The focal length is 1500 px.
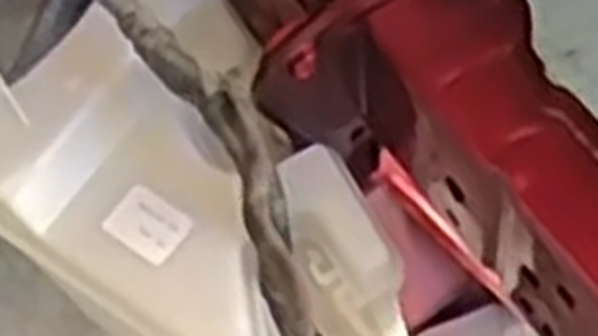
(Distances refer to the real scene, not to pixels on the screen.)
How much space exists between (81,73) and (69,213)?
70mm

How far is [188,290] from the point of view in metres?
0.730

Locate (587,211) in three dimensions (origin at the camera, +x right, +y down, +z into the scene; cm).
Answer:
(12.7, 1.9, 66.3)

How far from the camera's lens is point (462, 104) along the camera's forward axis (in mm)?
711

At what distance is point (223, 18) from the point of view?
2.474 ft

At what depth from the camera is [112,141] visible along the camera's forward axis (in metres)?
0.745

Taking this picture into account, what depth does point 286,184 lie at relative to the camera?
0.736 m

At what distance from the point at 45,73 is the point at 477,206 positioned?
0.223 metres

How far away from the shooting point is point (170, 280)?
0.732 metres

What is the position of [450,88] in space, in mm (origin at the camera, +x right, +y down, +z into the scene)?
(72, -38, 717)

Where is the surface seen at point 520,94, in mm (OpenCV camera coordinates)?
(104, -34, 706)

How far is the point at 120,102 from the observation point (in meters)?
0.746

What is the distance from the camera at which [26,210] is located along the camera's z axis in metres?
0.739

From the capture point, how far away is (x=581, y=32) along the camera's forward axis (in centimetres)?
176.8
